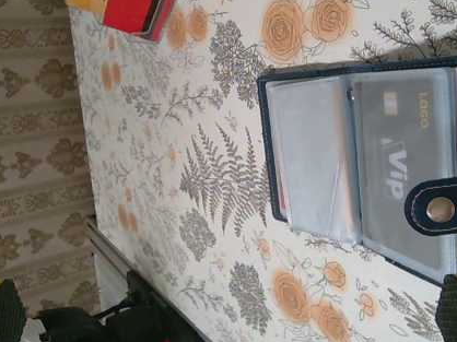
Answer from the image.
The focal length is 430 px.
Operator: If the robot turns its camera a little to the right, does the shiny metal snap move toward the middle of the view?
Robot: yes
Operator: Tapping the shiny metal snap on its right edge sends it which way, away from the centre or toward the centre of the image?
Robot: toward the centre
